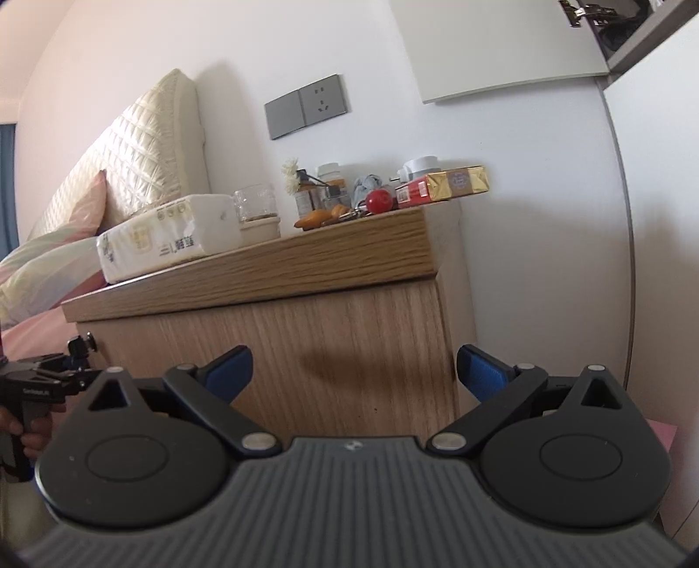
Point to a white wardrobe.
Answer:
[655, 219]

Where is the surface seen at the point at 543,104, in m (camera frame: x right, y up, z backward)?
(0.307, 0.272, -0.414)

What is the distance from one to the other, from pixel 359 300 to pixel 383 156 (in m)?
0.458

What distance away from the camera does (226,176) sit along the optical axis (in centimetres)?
65.5

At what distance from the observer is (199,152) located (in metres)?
0.637

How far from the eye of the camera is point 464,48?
41.8 cm

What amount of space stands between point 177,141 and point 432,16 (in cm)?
56.0

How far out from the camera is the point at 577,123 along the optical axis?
15.77 inches

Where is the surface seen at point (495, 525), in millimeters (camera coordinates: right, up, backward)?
(21, -39, -34)

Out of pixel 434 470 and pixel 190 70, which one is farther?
pixel 190 70

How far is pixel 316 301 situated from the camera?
13.7 centimetres

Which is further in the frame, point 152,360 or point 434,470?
point 152,360

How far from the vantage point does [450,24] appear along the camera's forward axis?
1.351ft

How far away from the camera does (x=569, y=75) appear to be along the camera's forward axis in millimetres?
365

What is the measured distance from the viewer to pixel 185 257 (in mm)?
242

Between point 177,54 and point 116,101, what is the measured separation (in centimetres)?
33.9

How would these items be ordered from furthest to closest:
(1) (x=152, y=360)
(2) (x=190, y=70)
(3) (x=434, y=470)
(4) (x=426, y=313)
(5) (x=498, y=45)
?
1. (2) (x=190, y=70)
2. (5) (x=498, y=45)
3. (1) (x=152, y=360)
4. (4) (x=426, y=313)
5. (3) (x=434, y=470)

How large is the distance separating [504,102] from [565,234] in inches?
9.44
